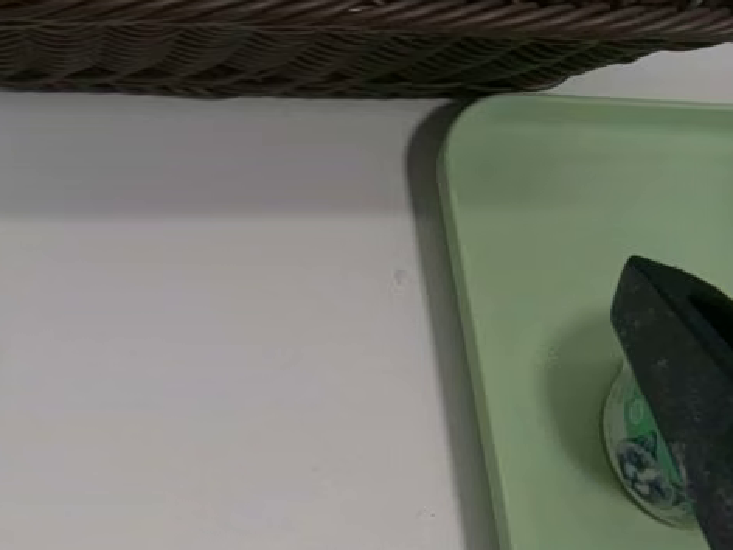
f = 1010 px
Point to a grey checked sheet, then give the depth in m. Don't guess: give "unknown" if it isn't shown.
unknown
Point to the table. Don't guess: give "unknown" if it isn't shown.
(132, 448)
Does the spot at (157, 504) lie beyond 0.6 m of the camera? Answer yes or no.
No
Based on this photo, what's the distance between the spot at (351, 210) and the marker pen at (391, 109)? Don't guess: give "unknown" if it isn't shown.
unknown
